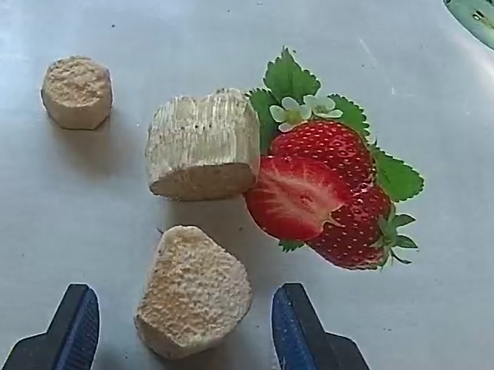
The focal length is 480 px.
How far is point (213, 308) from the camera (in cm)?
11.1
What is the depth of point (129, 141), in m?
0.166
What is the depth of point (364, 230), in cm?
16.0
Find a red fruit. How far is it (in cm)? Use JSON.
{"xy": [295, 198], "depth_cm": 16.3}
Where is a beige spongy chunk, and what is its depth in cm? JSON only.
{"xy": [197, 295], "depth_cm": 11.2}
